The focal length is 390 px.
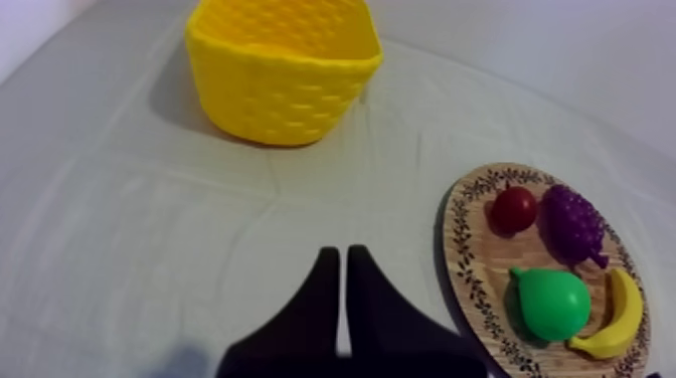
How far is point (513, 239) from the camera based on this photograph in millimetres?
410

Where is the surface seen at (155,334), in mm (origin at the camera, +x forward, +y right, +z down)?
(258, -138, 108)

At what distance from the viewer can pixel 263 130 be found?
1.250 feet

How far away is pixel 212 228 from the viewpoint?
1.090ft

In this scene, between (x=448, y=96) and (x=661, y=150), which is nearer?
(x=448, y=96)

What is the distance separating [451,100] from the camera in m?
0.58

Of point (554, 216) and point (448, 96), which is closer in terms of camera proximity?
point (554, 216)

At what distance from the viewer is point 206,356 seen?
0.26 metres

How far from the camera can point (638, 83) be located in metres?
0.64

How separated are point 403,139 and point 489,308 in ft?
0.78

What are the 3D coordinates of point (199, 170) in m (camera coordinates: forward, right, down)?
(0.367, -0.135, -0.021)

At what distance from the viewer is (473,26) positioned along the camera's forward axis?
2.059 ft

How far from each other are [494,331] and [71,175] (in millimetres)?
424

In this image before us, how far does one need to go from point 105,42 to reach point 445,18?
0.56 metres

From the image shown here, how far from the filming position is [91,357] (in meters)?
0.22

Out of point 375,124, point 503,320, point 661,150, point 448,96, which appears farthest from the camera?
point 661,150

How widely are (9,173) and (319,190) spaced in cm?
33.2

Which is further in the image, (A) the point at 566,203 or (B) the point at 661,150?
(B) the point at 661,150

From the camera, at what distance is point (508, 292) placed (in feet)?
1.17

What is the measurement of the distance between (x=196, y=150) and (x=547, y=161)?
1.621 feet

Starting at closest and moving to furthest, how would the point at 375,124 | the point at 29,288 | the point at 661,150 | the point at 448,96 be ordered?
the point at 29,288, the point at 375,124, the point at 448,96, the point at 661,150

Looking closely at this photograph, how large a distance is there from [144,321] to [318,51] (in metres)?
0.40

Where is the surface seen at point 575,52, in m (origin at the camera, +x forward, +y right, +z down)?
(0.624, 0.469, -0.274)
